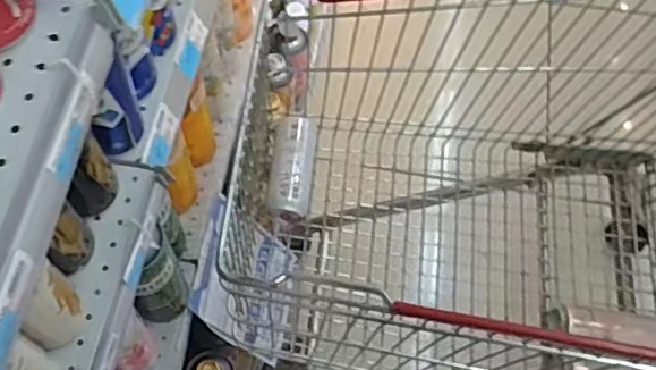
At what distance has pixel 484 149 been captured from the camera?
3.560 feet

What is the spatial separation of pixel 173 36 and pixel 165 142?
0.390 ft

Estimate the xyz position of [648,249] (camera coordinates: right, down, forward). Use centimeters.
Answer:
(47.1, 9.7, 104.3)

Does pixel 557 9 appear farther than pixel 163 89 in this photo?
Yes

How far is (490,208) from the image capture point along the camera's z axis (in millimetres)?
1057

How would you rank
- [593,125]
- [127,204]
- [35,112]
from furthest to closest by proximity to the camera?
[593,125]
[127,204]
[35,112]

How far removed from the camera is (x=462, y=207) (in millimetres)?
1057

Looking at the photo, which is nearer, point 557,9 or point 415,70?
point 557,9

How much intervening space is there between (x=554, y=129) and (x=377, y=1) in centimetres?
39.2

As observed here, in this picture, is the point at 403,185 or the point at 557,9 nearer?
the point at 557,9

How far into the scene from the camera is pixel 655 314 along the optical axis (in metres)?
1.003

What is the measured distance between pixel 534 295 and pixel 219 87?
553 millimetres

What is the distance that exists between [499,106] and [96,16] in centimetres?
69.1

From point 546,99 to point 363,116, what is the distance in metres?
0.261

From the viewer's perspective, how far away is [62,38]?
1.438 ft

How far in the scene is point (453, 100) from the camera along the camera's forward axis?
1000mm

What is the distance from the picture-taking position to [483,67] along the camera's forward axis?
93.2 cm

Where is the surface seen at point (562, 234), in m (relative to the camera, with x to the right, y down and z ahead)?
(0.351, 0.076, 1.051)

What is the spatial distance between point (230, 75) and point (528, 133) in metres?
0.471

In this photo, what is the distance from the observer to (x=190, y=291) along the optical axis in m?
0.914

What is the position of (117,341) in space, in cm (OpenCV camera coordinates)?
(-20.3, 14.9, 60.8)

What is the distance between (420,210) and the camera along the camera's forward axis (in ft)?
3.410

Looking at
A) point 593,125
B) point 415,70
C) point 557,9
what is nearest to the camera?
point 557,9
